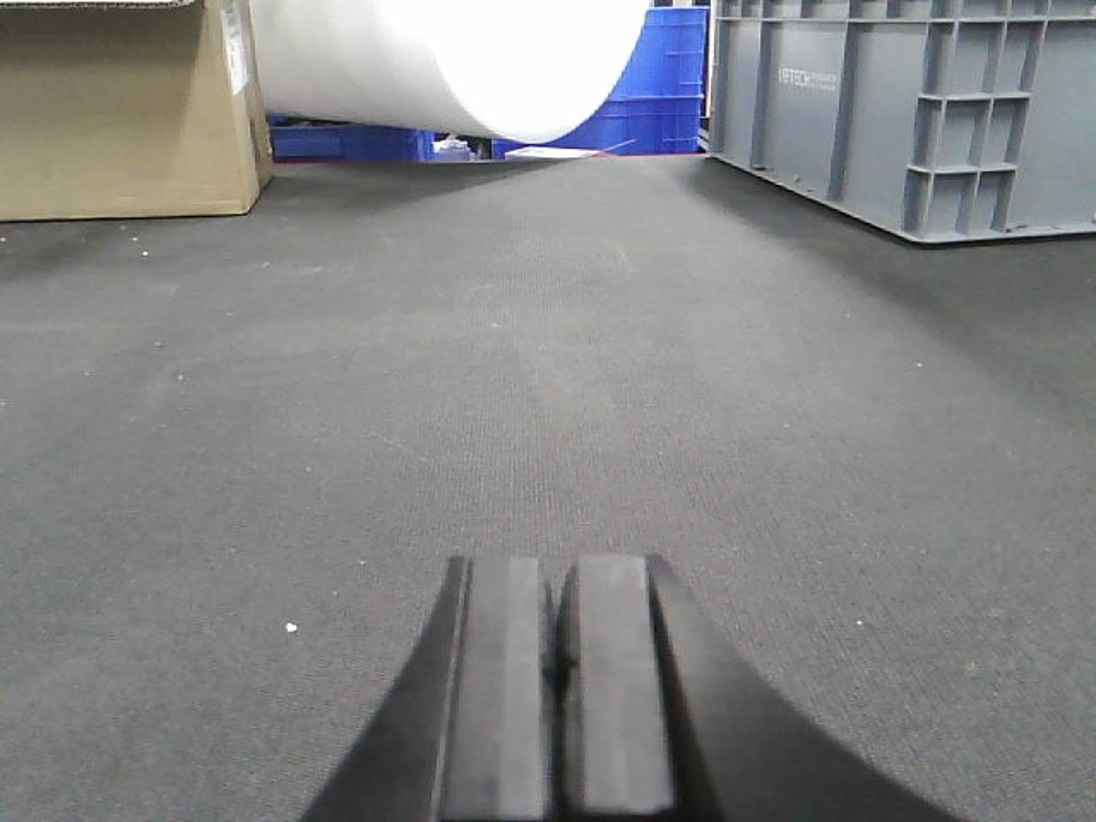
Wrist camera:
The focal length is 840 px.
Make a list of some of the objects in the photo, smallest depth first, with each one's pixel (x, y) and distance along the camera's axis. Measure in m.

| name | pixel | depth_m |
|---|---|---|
| gray plastic crate | [917, 120] | 0.773 |
| cardboard box | [131, 108] | 0.944 |
| white cylindrical roll | [523, 71] | 1.135 |
| blue plastic crate | [290, 142] | 1.336 |
| blue plastic crate | [668, 59] | 1.545 |
| blue plastic crate | [637, 125] | 1.577 |

